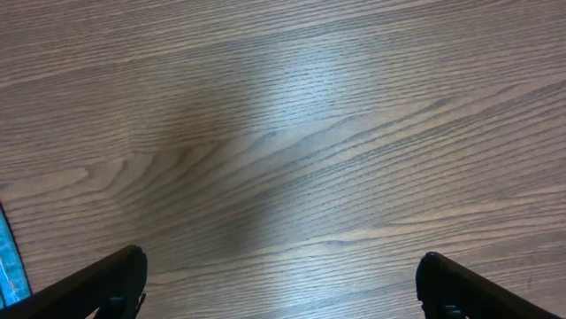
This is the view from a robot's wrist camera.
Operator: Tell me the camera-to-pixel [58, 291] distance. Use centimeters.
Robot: About 6.2 centimeters from the camera.
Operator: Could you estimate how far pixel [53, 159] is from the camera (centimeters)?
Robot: I'd say 27.5 centimeters.
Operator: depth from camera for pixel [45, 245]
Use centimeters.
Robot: I'd estimate 28.6 centimeters.
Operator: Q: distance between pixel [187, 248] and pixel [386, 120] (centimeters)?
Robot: Somewhere around 24.4 centimeters.
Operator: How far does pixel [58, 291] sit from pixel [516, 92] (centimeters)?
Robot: ~39.1 centimeters
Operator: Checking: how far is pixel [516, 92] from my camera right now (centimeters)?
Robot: The depth is 30.0 centimeters.
